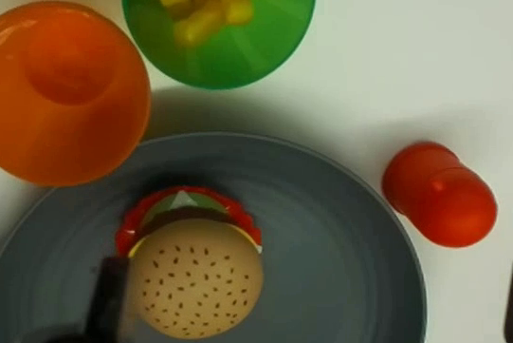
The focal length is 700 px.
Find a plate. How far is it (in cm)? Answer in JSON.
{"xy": [332, 227], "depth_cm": 39.9}
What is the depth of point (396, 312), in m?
0.406
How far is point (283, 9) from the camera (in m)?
0.300
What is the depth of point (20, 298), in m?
0.391
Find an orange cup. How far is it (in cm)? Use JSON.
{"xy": [55, 93], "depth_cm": 36.2}
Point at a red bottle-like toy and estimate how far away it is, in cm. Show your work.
Position in the image: (441, 194)
Edges: (413, 224), (467, 166)
Size in the image = √((467 - 413)² + (224 - 166)²) = 79 px
True size ≈ 3.9 cm
Depth = focal length · true size / size in the image = 700 · 3.9 / 79 = 34.6 cm
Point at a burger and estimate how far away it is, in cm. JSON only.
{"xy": [195, 280], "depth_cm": 33.4}
